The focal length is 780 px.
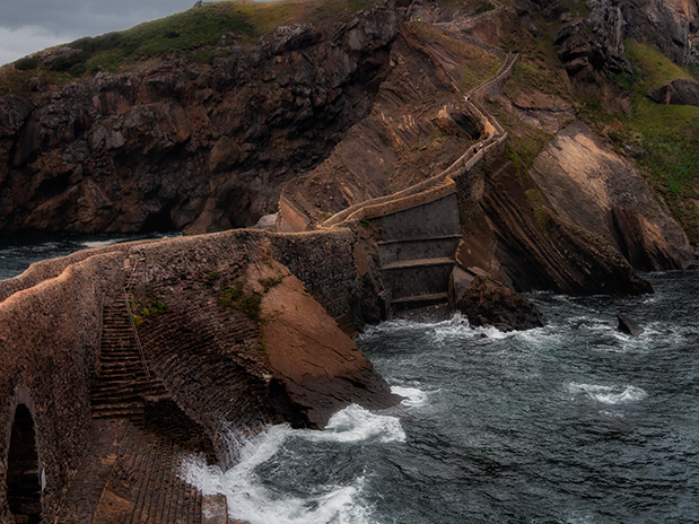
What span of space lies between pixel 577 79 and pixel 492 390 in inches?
2071

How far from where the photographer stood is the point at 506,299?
1716 inches

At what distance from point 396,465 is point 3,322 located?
13.6 meters

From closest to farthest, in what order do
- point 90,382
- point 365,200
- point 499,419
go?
1. point 90,382
2. point 499,419
3. point 365,200

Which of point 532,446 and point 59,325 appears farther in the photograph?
point 532,446

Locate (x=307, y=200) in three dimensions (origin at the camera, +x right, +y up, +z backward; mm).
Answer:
(-2606, 4177, -54460)

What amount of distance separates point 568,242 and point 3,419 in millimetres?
43831

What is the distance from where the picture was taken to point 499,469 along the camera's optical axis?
24.8 metres

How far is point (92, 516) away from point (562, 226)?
41.6 meters

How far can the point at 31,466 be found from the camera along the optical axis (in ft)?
51.2

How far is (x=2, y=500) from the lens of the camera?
13.8m

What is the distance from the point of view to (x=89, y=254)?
2626 centimetres

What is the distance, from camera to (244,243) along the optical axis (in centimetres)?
3465

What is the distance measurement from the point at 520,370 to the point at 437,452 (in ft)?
32.7

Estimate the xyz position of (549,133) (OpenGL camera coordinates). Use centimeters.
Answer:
(1651, 1050, -6280)

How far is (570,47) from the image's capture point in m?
77.4

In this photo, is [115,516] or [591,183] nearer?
[115,516]

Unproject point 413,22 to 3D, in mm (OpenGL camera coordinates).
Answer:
(6143, 21866, -71793)

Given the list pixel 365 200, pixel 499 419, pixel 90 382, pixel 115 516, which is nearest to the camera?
pixel 115 516

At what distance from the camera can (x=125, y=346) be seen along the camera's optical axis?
81.7 feet

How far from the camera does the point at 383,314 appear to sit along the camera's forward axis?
1778 inches

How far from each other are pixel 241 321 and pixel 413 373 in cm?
858
